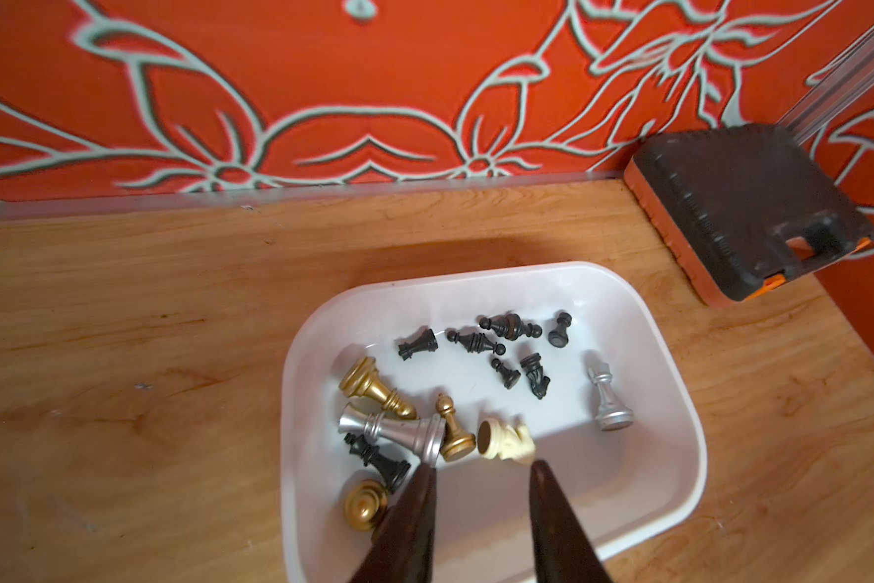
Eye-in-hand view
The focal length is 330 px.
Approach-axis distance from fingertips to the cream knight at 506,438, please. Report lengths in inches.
Approx. 3.9 in
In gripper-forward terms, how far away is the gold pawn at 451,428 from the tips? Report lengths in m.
Approx. 0.098 m
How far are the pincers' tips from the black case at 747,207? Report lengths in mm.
Approx. 411 mm
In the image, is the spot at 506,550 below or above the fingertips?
Below
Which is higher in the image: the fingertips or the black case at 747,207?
The black case at 747,207
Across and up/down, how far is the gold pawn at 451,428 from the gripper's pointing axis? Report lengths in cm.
Left 2.0 cm / down 9.2 cm
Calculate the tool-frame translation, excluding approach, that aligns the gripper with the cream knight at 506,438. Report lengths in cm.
Right 1.8 cm / down 10.3 cm
